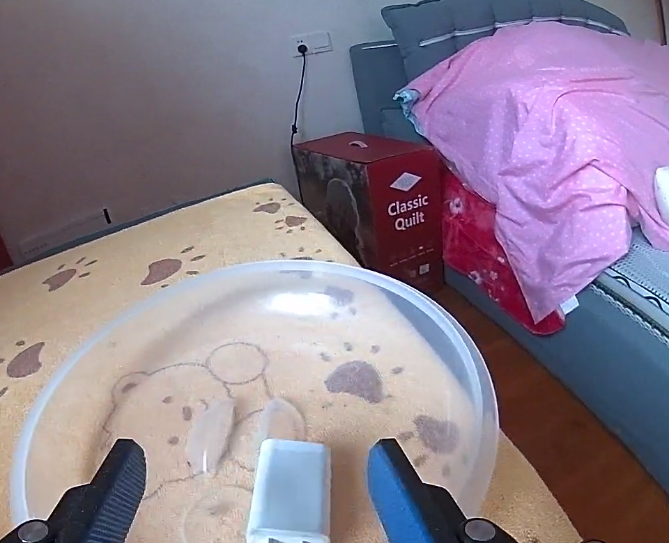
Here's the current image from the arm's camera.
[request] depth check: the spot at [520, 261] vs the spot at [55, 232], which is farther
Tell me briefly.
[reply] The spot at [55, 232] is the farther one.
[request] Tell me if the spot at [24, 452] is farther away than the spot at [175, 189]. Return a boolean.
[reply] false
[request] Does the spot at [302, 303] lie beyond 200 millimetres of the camera? Return a boolean.
[reply] true
[request] How far would I have to move to get from the spot at [24, 452] to the spot at [171, 244] in a straight line? Tell me briefly.
[reply] 273 millimetres
[request] Kindly provide the distance between the spot at [302, 303] and the spot at [360, 159]. Tell me briefly.
[reply] Close to 1043 millimetres.
[request] What depth does the camera see the spot at [360, 159] at? Tell me briefly.
[reply] It's 1258 millimetres away.
[request] does the spot at [171, 244] sit further than 300 millimetres away from the lens
Return a boolean.
[reply] true
